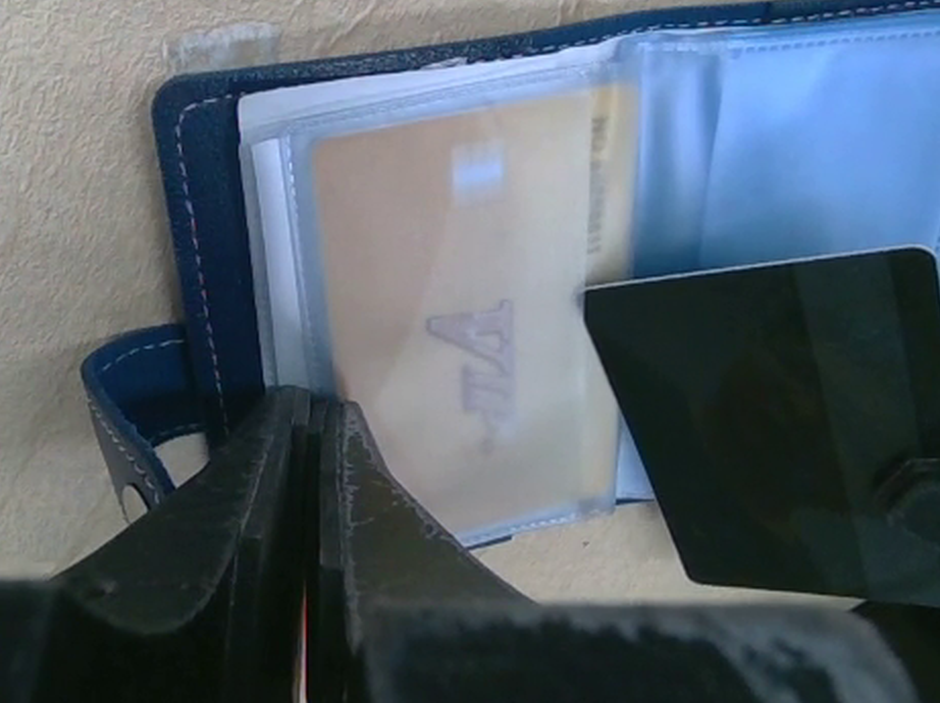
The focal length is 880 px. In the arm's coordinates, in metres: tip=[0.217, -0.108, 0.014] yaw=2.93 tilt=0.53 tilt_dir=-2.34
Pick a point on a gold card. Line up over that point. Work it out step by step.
Gold card: at (474, 202)
Spot straight below the gripper: (300, 387)
Error right in the picture ≈ 0.030 m
Error up in the picture ≈ 0.034 m
Picture right, in the arm's axes = (cos(yaw), sin(yaw)) = (cos(2.93), sin(2.93)) = (-0.978, 0.210)
Picture up, in the arm's axes = (-sin(yaw), cos(yaw)) = (-0.210, -0.978)
Move = error right · picture right + error up · picture up = 0.030 · (-0.978, 0.210) + 0.034 · (-0.210, -0.978) = (-0.036, -0.027) m
New position = tip + move = (0.217, -0.108) + (-0.036, -0.027) = (0.181, -0.135) m
Length of the move = √((-0.036)² + (-0.027)²) = 0.045 m
Lined up already (within 0.02 m)? 0.045 ≥ 0.02, so no
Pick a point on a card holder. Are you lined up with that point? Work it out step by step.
Card holder: at (936, 47)
Spot straight below the gripper: (300, 387)
Error right in the picture ≈ 0.109 m
Error up in the picture ≈ 0.059 m
Picture right, in the arm's axes = (cos(yaw), sin(yaw)) = (cos(2.93), sin(2.93)) = (-0.978, 0.210)
Picture up, in the arm's axes = (-sin(yaw), cos(yaw)) = (-0.210, -0.978)
Move = error right · picture right + error up · picture up = 0.109 · (-0.978, 0.210) + 0.059 · (-0.210, -0.978) = (-0.119, -0.035) m
New position = tip + move = (0.217, -0.108) + (-0.119, -0.035) = (0.098, -0.143) m
Length of the move = √((-0.119)² + (-0.035)²) = 0.124 m
Lined up (within 0.02 m)? 0.124 ≥ 0.02, so no
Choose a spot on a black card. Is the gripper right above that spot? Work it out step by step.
Black card: at (773, 363)
Spot straight below the gripper: (300, 387)
Error right in the picture ≈ 0.076 m
Error up in the picture ≈ 0.008 m
Picture right, in the arm's axes = (cos(yaw), sin(yaw)) = (cos(2.93), sin(2.93)) = (-0.978, 0.210)
Picture up, in the arm's axes = (-sin(yaw), cos(yaw)) = (-0.210, -0.978)
Move = error right · picture right + error up · picture up = 0.076 · (-0.978, 0.210) + 0.008 · (-0.210, -0.978) = (-0.076, 0.008) m
New position = tip + move = (0.217, -0.108) + (-0.076, 0.008) = (0.141, -0.100) m
Length of the move = √((-0.076)² + 0.008²) = 0.076 m
Lined up (within 0.02 m)? 0.076 ≥ 0.02, so no
